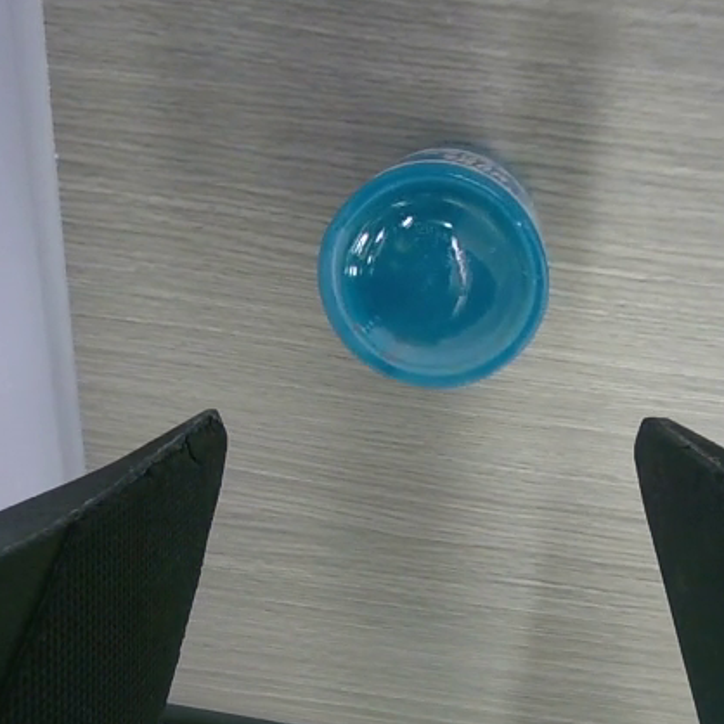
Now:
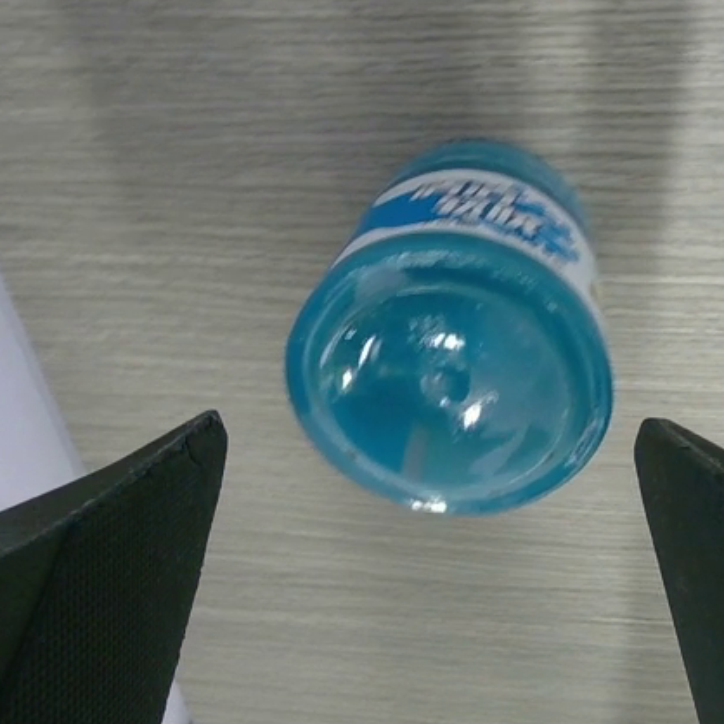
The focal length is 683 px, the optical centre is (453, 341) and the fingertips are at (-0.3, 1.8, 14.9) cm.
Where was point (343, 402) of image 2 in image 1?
[358, 282]
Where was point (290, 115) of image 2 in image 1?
[330, 106]
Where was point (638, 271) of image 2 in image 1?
[568, 259]
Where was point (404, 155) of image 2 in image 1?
[409, 147]
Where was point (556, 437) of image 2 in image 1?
[501, 341]
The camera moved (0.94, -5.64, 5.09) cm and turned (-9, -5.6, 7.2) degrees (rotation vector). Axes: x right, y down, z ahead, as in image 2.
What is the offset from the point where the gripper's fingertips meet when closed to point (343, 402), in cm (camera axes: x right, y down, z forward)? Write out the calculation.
Match in image 1: (358, 282)
Lens distortion: small
Corrected for the turn = (358, 282) rotated by (9, 5.6, -7.2) degrees = (410, 181)
Disparity in y = 181 - 402 = -221 px
Pixels from centre = 181 - 341 = -160 px
Depth = (focal length · move down - pixels from centre · move ahead) / disparity = (683 · (-5.64) - (-160) · 5.09) / (-221) = (-3852.12 - (-814.4)) / (-221) = -3037.72 / (-221) = 13.7 cm
Right of the camera = (x - centre x) · depth / focal length = (343 - 453) · 13.7 / 683 = -2.2 cm
Down from the camera = (y - centre y) · depth / focal length = (402 - 341) · 13.7 / 683 = 1.2 cm
From the fingertips = (right, down, depth) - fingertips = (-2.2, 1.2, 13.7) - (-0.3, 1.8, 14.9) = (-1.9, -0.6, -1.2) cm
Between the fingers? maybe
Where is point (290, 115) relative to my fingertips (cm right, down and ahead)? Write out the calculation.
Match in image 1: (330, 106)
Lens distortion: small
Corrected for the turn = (330, 106) rotated by (9, 5.6, -7.2) degrees = (355, -2)
Disparity in y = -2 - 115 = -117 px
Pixels from centre = -2 - 341 = -343 px
Depth = (focal length · move down - pixels from centre · move ahead) / disparity = (683 · (-5.64) - (-343) · 5.09) / (-117) = (-3852.12 - (-1745.87)) / (-117) = -2106.25 / (-117) = 18.0 cm
Right of the camera = (x - centre x) · depth / focal length = (290 - 453) · 18.0 / 683 = -4.3 cm
Down from the camera = (y - centre y) · depth / focal length = (115 - 341) · 18.0 / 683 = -6.0 cm
From the fingertips = (right, down, depth) - fingertips = (-4.3, -6.0, 18.0) - (-0.3, 1.8, 14.9) = (-4.0, -7.8, 3.1) cm
Between the fingers? no
